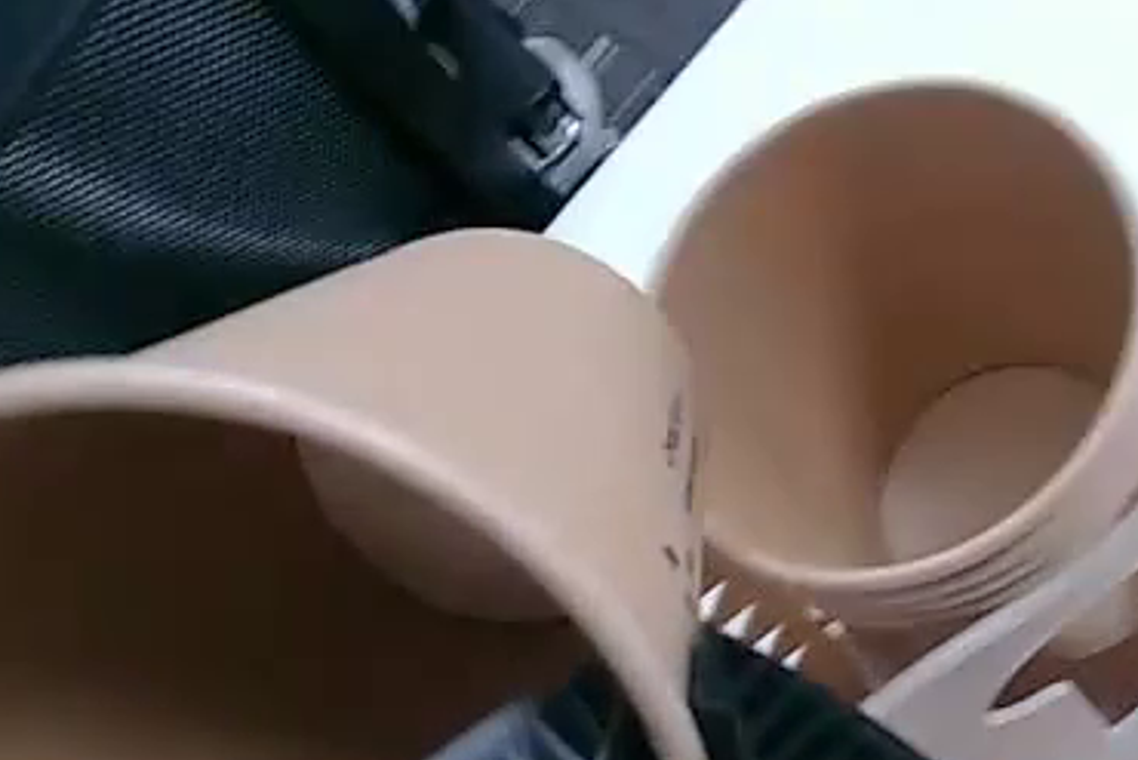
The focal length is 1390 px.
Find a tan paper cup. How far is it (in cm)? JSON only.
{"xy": [921, 303], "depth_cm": 23.5}
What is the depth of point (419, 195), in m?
0.557
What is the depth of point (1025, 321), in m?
0.234
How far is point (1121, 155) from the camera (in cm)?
38.5
